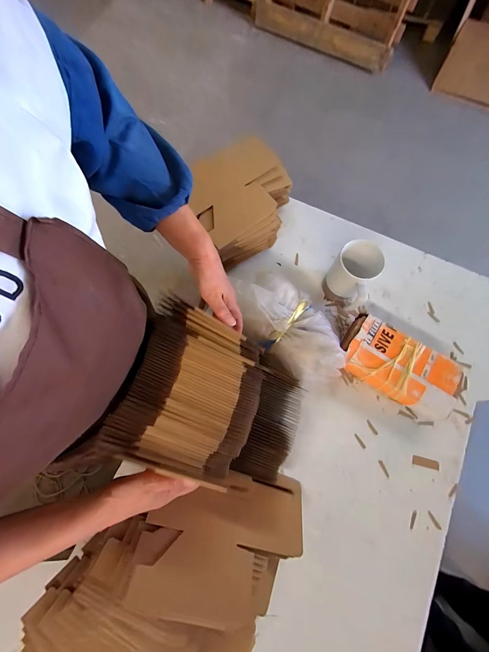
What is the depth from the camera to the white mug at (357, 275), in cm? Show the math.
Edges: (370, 242), (337, 303)
Physical size across the view ≈ 14.3 cm
Size in pixels = sqrt((370 - 337)^2 + (303 - 242)^2) = 69 px
Focal length ≈ 260 px
Distance from the camera = focal length * physical size / size in pixels = 260 * 14.3 / 69 = 53.9 cm
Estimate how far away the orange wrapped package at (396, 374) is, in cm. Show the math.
Edges: (345, 335), (456, 400)
Physical size across the view ≈ 26.8 cm
Size in pixels = sqrt((456 - 345)^2 + (400 - 335)^2) = 129 px
Distance from the camera = focal length * physical size / size in pixels = 260 * 26.8 / 129 = 54.0 cm
